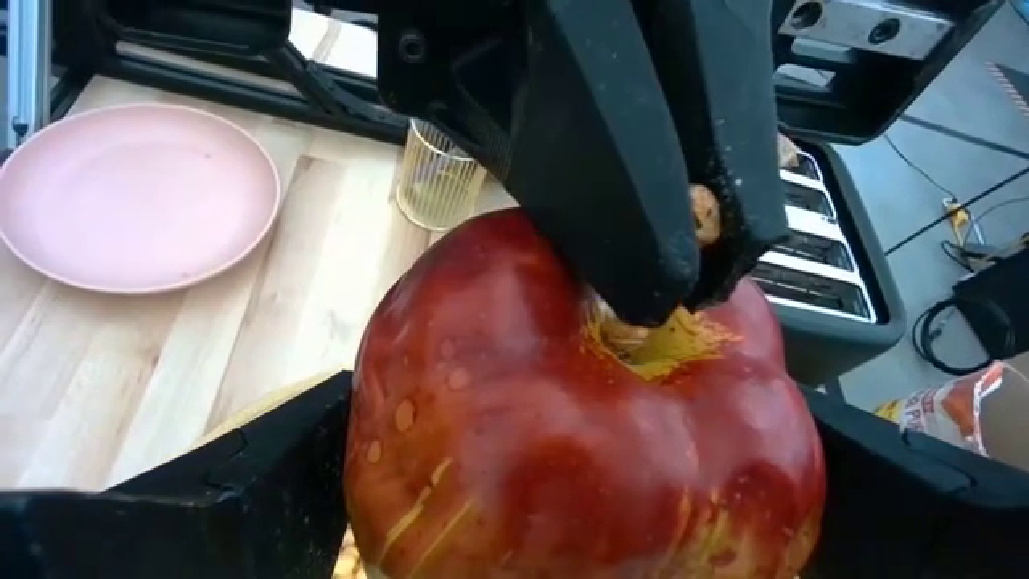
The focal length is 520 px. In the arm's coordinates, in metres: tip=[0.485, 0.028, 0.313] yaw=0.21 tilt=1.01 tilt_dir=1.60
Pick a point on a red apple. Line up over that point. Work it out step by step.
Red apple: at (579, 422)
Where the gripper would land: (560, 382)
Error right in the image ≈ -0.013 m (as if seen from straight overhead; perspective puts the point's pixel right of the landing spot)
Error up in the image ≈ -0.025 m
Image right, in the arm's axes = (cos(yaw), sin(yaw)) = (cos(0.21), sin(0.21)) = (0.978, 0.208)
Image up, in the arm's axes = (-sin(yaw), cos(yaw)) = (-0.208, 0.978)
Move = error right · image right + error up · image up = -0.013 · (0.978, 0.208) + (-0.025) · (-0.208, 0.978) = (-0.008, -0.027) m
Target = tip + move = (0.485, 0.028) + (-0.008, -0.027) = (0.477, 0.001) m
Length of the move = √((-0.008)² + (-0.027)²) = 0.028 m
Already lined up (within 0.02 m)? 0.028 ≥ 0.02, so no
